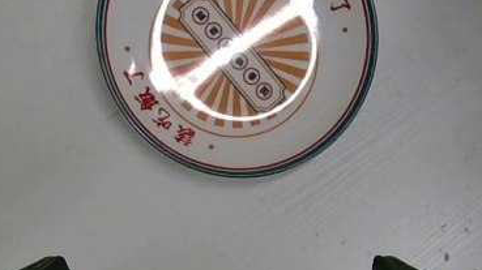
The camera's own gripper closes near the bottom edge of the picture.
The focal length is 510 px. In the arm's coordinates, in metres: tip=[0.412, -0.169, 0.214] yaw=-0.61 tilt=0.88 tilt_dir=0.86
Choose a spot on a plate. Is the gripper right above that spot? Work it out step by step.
Plate: at (237, 28)
Where the gripper would land: (194, 232)
Offset right in the picture ≈ 0.029 m
Offset up in the picture ≈ 0.134 m
Picture right, in the arm's axes = (cos(yaw), sin(yaw)) = (cos(-0.61), sin(-0.61)) = (0.820, -0.573)
Picture up, in the arm's axes = (-sin(yaw), cos(yaw)) = (0.573, 0.820)
Move = offset right · picture right + offset up · picture up = 0.029 · (0.820, -0.573) + 0.134 · (0.573, 0.820) = (0.101, 0.093) m
Target = tip + move = (0.412, -0.169) + (0.101, 0.093) = (0.513, -0.076) m
Distance to move = √(0.101² + 0.093²) = 0.137 m
Lined up (within 0.02 m)? 0.137 ≥ 0.02, so no
